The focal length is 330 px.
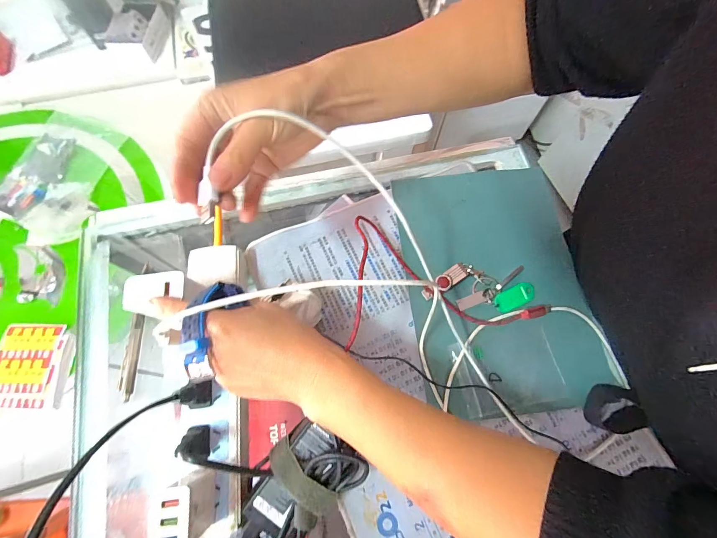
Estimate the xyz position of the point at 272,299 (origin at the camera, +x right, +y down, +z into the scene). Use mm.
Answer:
(-79, 28, 307)

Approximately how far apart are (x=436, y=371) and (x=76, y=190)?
75.5 centimetres

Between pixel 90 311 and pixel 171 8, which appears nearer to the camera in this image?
pixel 90 311

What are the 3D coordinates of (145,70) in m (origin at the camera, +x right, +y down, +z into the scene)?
(-0.535, -0.498, 0.835)

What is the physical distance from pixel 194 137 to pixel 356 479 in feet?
0.934

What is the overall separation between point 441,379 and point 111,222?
16.26 inches

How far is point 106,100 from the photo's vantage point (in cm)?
86.3

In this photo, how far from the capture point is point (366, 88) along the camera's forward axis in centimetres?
24.6

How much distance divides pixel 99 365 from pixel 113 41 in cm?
85.9

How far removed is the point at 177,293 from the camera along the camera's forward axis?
272 millimetres

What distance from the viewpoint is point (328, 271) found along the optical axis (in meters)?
0.368

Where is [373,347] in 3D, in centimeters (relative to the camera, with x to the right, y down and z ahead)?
(1.6, 8.0, 34.1)

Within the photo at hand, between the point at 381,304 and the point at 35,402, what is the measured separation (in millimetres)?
592

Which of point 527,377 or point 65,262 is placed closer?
point 527,377

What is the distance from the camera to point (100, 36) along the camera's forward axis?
0.815 meters

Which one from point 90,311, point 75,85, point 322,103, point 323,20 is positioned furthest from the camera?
point 75,85

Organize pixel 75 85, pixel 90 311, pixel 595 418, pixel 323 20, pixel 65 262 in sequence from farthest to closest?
pixel 75 85, pixel 65 262, pixel 323 20, pixel 90 311, pixel 595 418

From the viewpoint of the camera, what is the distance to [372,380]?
0.742ft

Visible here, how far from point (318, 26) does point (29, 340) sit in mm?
682

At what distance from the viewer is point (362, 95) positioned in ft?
0.809

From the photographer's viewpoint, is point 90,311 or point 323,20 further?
point 323,20

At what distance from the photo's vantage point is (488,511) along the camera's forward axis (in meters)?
0.180

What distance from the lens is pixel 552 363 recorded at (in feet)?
1.102
